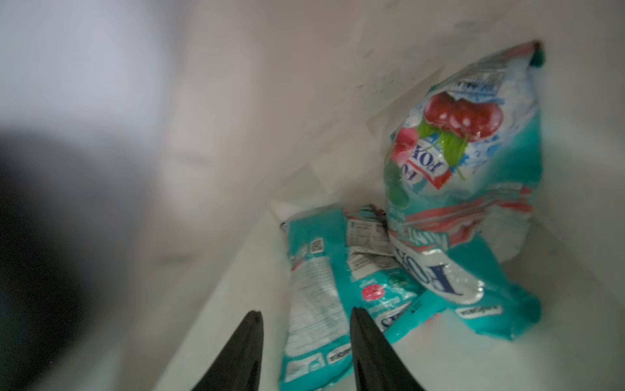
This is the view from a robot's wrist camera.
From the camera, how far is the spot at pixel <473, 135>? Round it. about 11 cm
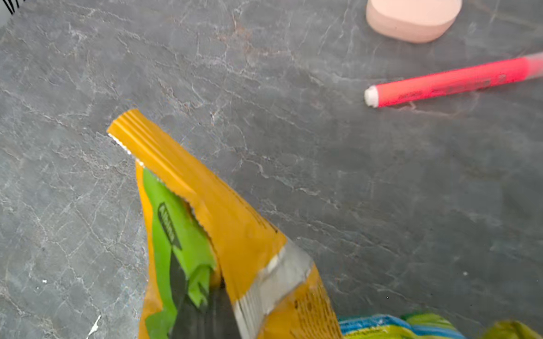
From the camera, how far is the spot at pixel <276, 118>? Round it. about 26 cm
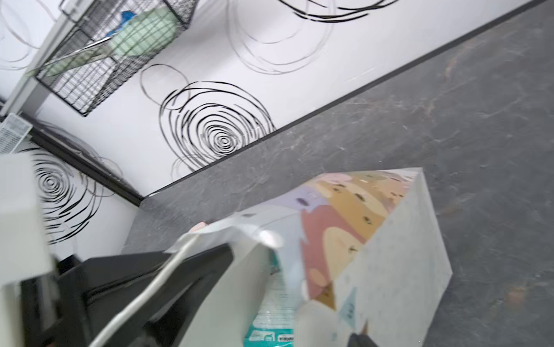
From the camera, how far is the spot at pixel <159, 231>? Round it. about 74 cm
